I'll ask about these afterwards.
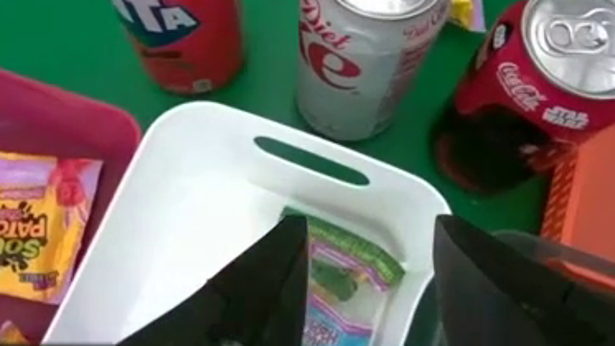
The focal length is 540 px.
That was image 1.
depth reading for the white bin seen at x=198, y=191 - 28.6cm
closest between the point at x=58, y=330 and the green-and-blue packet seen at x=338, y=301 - the point at x=58, y=330
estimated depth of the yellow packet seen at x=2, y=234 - 27.5cm
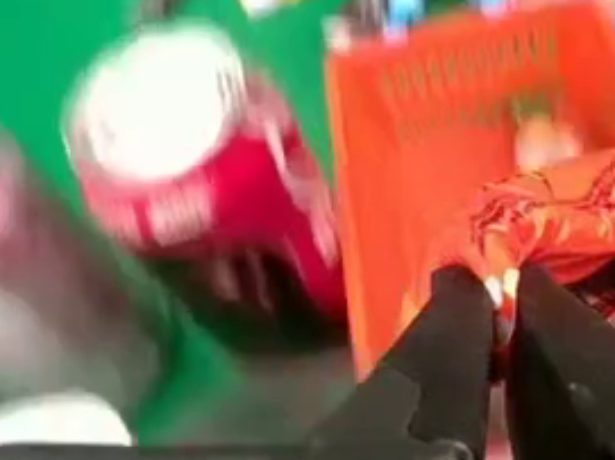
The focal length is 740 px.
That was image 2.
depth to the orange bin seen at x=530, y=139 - 28.3cm
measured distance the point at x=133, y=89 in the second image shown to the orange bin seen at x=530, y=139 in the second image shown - 15.3cm
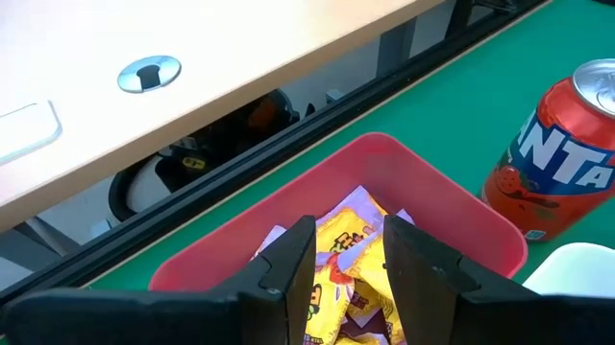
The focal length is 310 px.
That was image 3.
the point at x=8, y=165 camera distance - 29.2cm
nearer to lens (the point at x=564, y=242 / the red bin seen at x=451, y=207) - the red bin seen at x=451, y=207
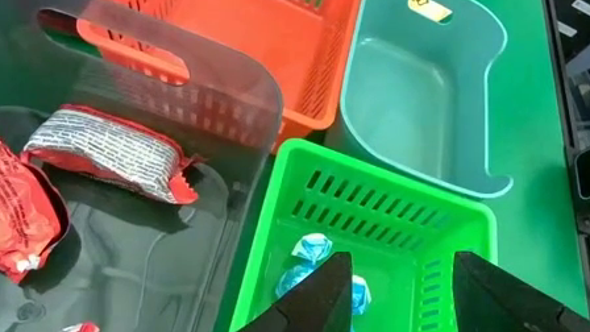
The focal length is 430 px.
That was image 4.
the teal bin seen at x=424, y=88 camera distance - 31.2cm
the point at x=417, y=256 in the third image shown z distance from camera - 7.4cm
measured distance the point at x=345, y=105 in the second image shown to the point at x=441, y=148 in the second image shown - 5.7cm
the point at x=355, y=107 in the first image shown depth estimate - 26.6cm
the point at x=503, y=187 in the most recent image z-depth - 21.1cm
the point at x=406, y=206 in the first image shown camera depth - 24.5cm
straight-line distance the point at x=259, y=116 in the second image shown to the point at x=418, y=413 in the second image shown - 14.9cm
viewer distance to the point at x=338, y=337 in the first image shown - 26.4cm
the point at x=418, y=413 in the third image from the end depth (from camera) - 6.4cm
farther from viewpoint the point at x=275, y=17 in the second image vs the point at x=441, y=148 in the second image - the point at x=275, y=17 in the second image
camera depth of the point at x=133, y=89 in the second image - 21.8cm
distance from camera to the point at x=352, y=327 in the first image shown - 26.6cm
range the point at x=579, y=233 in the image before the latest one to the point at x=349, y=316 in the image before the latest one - 19.7cm
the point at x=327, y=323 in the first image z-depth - 26.6cm
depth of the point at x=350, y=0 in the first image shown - 20.6cm
